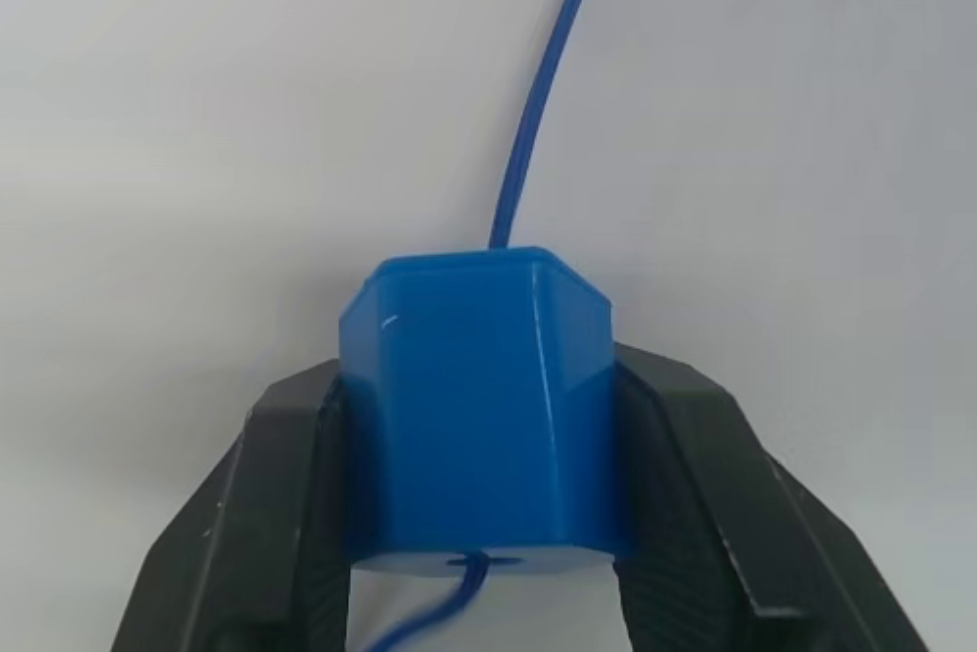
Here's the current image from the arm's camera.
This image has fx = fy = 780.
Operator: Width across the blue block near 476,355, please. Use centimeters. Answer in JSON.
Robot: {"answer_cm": 2.8}
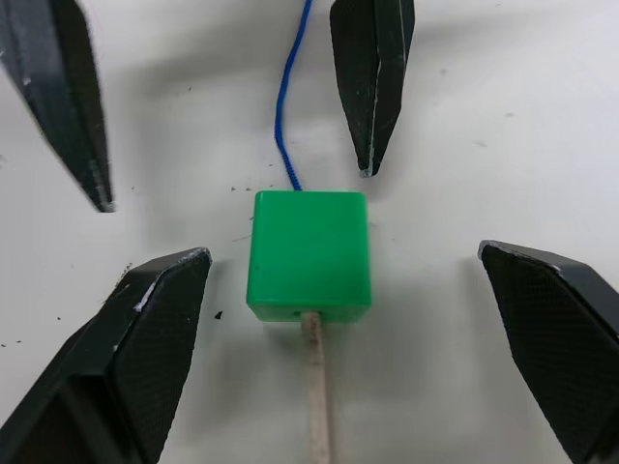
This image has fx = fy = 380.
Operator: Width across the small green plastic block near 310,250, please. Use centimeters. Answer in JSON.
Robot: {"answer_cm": 2.8}
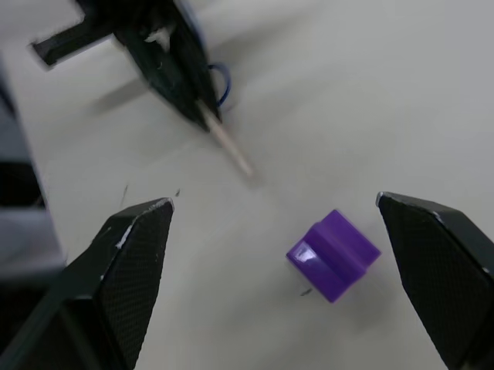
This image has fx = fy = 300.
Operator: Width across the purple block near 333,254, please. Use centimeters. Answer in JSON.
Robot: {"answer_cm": 2.7}
